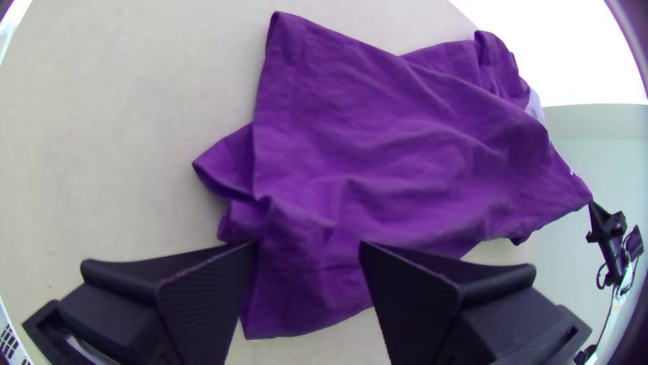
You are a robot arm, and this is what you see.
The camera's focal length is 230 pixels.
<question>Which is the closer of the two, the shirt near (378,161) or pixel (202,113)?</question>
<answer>Going with pixel (202,113).</answer>
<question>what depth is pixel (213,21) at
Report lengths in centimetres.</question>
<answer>Somewhere near 12.5 cm.</answer>
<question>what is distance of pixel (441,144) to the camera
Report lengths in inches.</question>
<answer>Around 6.9 in.</answer>
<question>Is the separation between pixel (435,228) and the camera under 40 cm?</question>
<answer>Yes.</answer>
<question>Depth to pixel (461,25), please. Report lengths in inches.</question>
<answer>9.7 in or so.</answer>
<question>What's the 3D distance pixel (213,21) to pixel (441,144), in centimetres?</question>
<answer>20.7 cm</answer>
